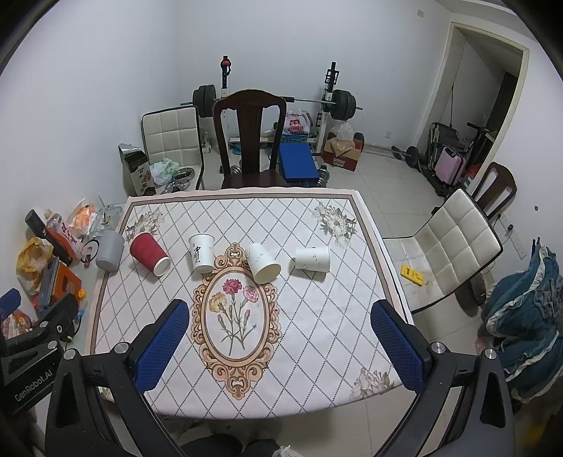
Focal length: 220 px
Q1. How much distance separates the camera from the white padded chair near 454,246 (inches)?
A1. 32.1in

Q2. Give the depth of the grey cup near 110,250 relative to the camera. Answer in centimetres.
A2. 48.6cm

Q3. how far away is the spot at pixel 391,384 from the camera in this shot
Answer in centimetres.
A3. 39.3cm

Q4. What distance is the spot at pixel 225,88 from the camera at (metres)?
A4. 1.592m

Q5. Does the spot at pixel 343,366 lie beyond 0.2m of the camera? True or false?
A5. true

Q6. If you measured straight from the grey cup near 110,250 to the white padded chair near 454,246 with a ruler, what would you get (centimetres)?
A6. 139.2cm

